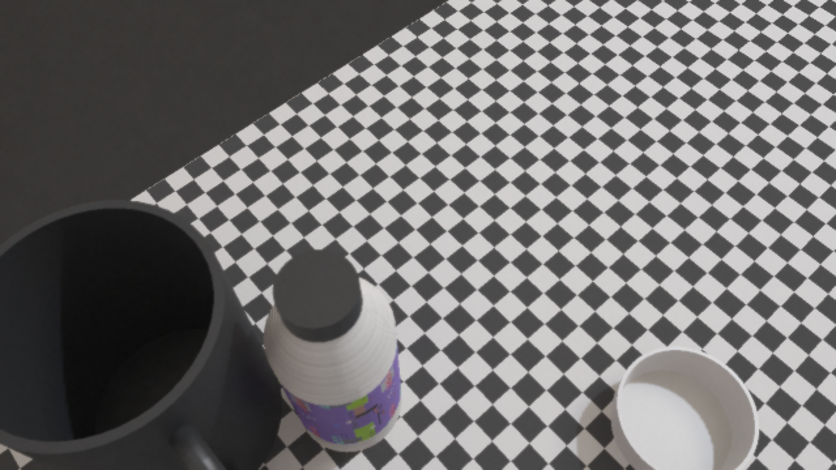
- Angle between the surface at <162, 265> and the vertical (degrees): 0
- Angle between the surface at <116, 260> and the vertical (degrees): 0
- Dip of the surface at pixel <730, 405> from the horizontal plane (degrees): 81
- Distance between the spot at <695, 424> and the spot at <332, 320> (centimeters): 20.4
